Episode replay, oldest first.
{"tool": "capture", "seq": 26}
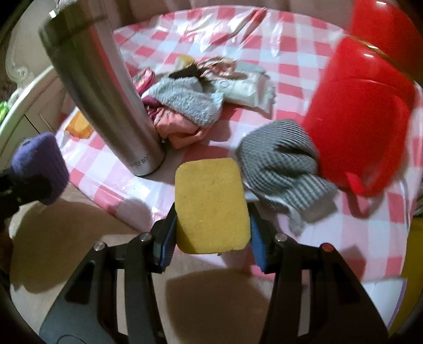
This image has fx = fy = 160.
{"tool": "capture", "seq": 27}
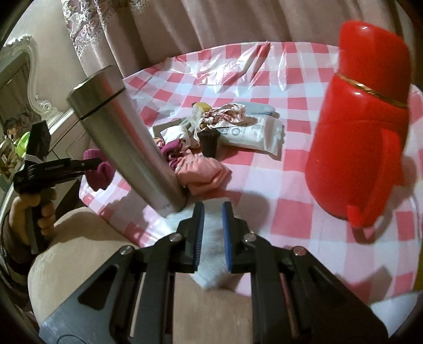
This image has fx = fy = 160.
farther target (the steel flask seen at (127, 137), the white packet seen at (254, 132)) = white packet
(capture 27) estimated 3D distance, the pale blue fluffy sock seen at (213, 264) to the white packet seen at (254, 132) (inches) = 8
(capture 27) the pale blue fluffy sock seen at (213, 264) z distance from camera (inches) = 6
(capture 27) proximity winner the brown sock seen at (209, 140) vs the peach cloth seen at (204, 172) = peach cloth
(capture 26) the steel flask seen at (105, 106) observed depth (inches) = 4
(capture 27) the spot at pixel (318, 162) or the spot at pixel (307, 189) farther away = spot at pixel (307, 189)
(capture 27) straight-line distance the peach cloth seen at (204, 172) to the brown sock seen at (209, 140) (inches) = 3
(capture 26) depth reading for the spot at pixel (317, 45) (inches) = 12
